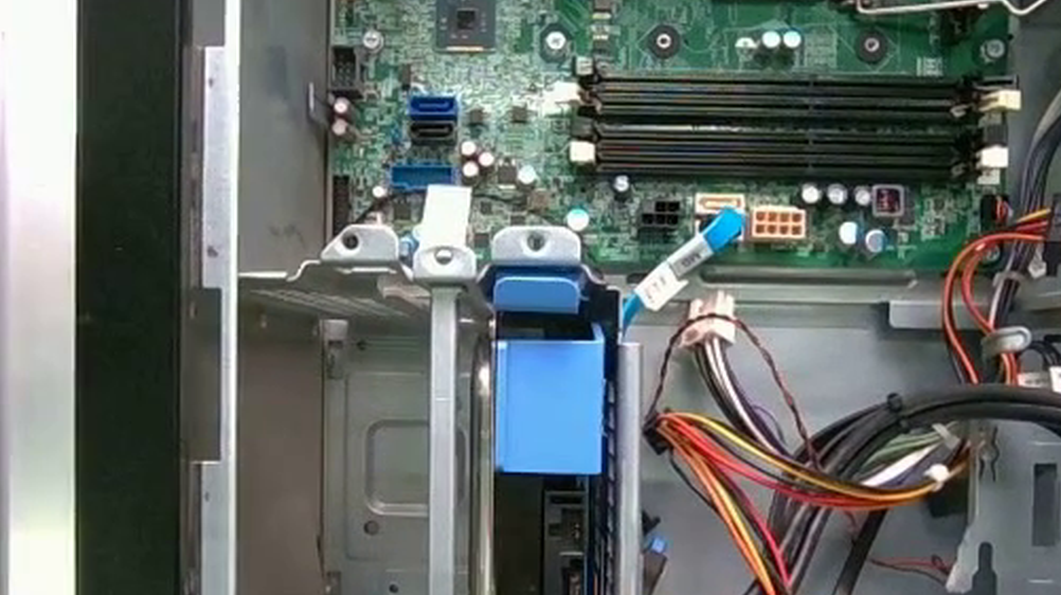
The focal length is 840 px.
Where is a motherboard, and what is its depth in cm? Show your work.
Pixel: (630, 51)
Opposite edges: (333, 66), (1009, 66)
Size in the image = 1009 - 333 = 676 px
True size ≈ 24.3 cm
Distance from the camera = focal length × true size / size in the image = 840 × 24.3 / 676 = 30.2 cm
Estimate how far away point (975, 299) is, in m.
0.301
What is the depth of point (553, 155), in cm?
30.1
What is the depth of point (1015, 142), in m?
0.304
